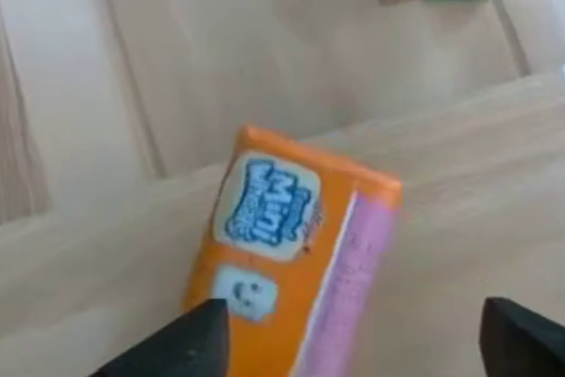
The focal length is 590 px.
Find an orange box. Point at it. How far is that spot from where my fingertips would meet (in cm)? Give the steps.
Where the fingertips would meet: at (371, 333), depth ~ 10.9 cm
Orange box: at (290, 290), depth ~ 12.8 cm
Ahead = object depth - fingertip depth = 12.8 - 10.9 = 1.9 cm
Right of the fingertips ~ -1.6 cm
Down from the fingertips ~ -0.6 cm
Total distance = sqrt(ahead**2 + right**2 + down**2) = sqrt(1.9**2 + (-1.6)**2 + (-0.6)**2) = 2.6 cm
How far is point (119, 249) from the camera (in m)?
0.248
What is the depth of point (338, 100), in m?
0.315
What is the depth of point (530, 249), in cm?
27.1
